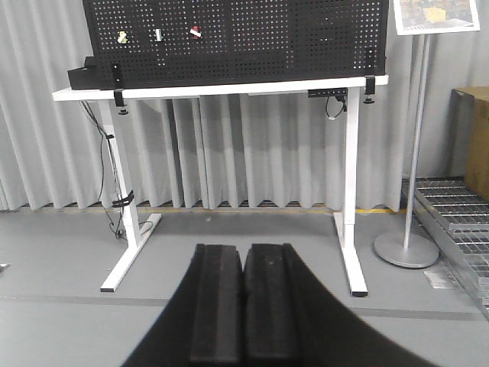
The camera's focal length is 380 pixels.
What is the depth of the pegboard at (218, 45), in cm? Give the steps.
True size ≈ 98.3 cm
Endpoints: (91, 45), (385, 45)
Apparent size = 385 - 91 = 294 px
Depth = focal length · true size / apparent size = 380 · 98.3 / 294 = 127.1 cm
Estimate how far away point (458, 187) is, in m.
1.929
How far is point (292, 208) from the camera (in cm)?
219.9
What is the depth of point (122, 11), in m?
1.263
